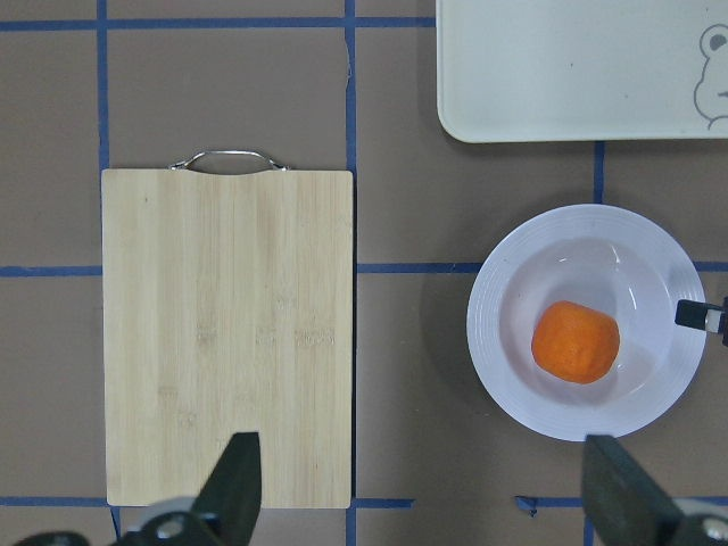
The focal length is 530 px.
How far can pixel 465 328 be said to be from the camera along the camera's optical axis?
526mm

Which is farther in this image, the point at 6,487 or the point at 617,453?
the point at 6,487

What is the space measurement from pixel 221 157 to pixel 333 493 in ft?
1.149

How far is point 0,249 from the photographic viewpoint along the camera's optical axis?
52.4 cm

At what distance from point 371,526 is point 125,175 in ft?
1.397

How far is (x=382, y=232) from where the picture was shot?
0.521 m

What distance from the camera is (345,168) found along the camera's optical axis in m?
0.517

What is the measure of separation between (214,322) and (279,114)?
0.698 ft

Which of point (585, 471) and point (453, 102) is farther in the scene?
point (453, 102)

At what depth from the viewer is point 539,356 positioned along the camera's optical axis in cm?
47.9

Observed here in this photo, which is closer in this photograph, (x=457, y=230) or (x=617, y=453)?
(x=617, y=453)

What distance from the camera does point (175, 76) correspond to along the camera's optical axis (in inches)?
20.20

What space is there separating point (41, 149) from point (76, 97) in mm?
62

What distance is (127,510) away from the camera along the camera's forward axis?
0.537 m

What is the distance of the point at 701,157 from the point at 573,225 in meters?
0.154

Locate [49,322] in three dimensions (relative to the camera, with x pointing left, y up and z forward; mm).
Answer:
(318, -47, 528)

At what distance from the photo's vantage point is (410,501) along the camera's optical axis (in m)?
0.534

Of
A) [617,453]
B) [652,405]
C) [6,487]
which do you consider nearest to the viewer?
[617,453]

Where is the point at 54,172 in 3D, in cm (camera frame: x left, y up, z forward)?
(30.9, 10.1, 51.9)

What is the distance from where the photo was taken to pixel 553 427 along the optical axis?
1.640ft

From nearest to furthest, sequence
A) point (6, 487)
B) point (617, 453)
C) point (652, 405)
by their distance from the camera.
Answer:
point (617, 453)
point (652, 405)
point (6, 487)

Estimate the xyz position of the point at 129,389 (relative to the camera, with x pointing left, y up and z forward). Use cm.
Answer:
(23.4, -11.3, 51.9)

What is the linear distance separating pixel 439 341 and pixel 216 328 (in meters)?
0.220
